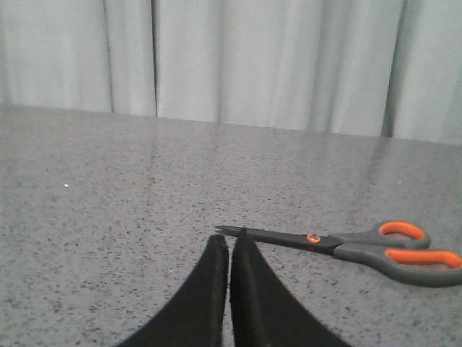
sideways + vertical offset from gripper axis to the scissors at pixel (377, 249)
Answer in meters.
right 0.119, down 0.095
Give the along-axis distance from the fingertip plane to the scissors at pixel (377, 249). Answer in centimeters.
14.4
